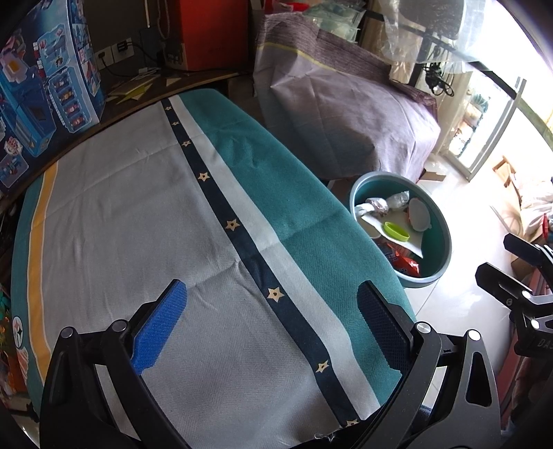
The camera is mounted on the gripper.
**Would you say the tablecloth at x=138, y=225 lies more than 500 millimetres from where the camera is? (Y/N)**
N

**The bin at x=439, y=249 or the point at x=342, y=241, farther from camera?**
For the bin at x=439, y=249 versus the point at x=342, y=241, the deeper object is the bin at x=439, y=249.

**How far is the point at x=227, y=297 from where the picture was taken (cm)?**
Along the camera's viewing axis, the point at x=227, y=297 is 19.3 centimetres out.

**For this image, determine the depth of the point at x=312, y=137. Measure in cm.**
From the viewpoint of this photo, the point at x=312, y=137 is 46.4 centimetres away.

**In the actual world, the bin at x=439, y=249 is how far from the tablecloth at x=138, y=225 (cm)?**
From the bin at x=439, y=249 to the tablecloth at x=138, y=225 it is 50.2 centimetres.

